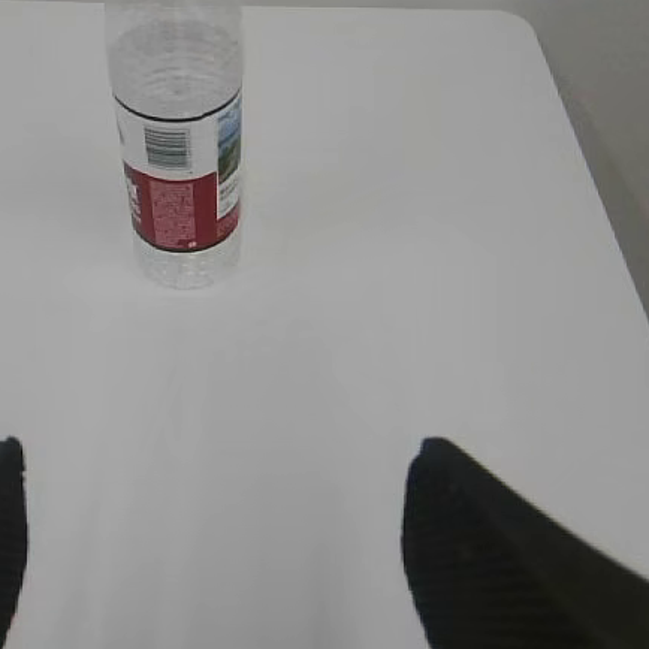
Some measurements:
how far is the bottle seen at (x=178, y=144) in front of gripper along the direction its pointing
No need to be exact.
Approx. 25 centimetres.
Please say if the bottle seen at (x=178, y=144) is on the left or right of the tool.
For the bottle seen at (x=178, y=144), it's left.
